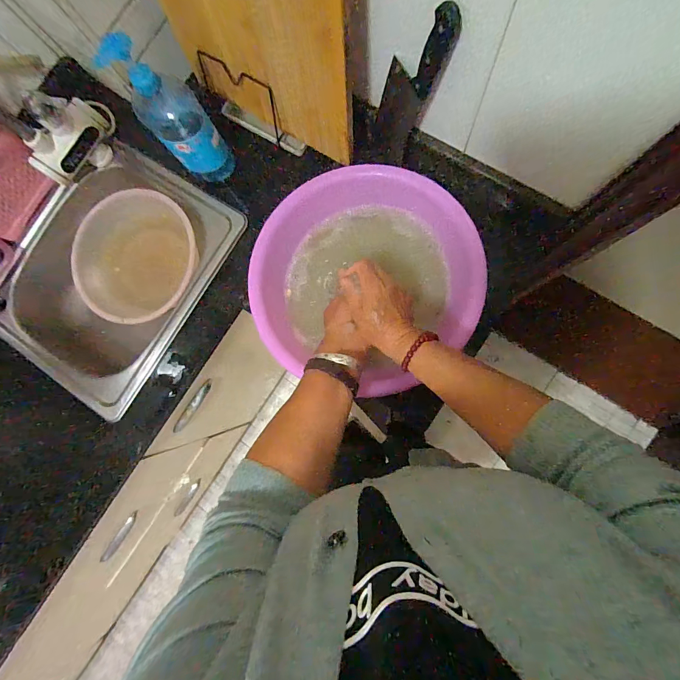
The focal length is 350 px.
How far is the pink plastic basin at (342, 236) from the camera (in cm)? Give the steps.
Edges: (248, 280), (488, 280)
Physical size ≈ 36.8 cm
Apparent size = 488 - 248 = 240 px
Depth = focal length × physical size / apparent size = 350 × 36.8 / 240 = 53.7 cm
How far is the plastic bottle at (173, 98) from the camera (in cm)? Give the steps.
Edges: (101, 37), (231, 175)
Physical size ≈ 29.1 cm
Apparent size = √((231 - 101)² + (175 - 37)²) = 190 px
Depth = focal length × physical size / apparent size = 350 × 29.1 / 190 = 53.6 cm
